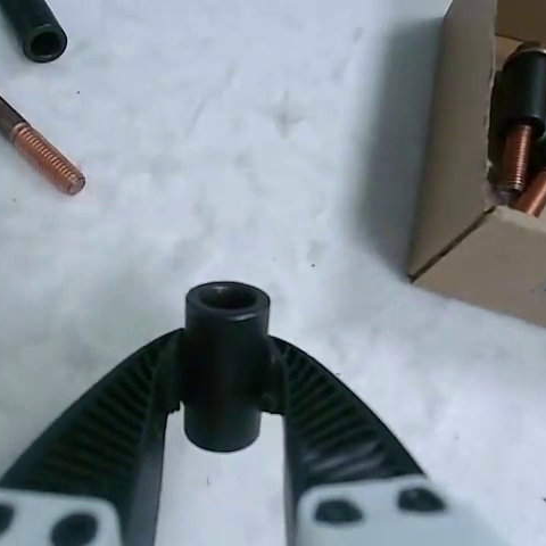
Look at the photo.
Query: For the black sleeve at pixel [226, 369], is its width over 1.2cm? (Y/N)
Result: Y
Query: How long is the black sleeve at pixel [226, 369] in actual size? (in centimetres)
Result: approx. 4.0cm
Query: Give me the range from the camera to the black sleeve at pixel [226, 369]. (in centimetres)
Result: approx. 11.4cm
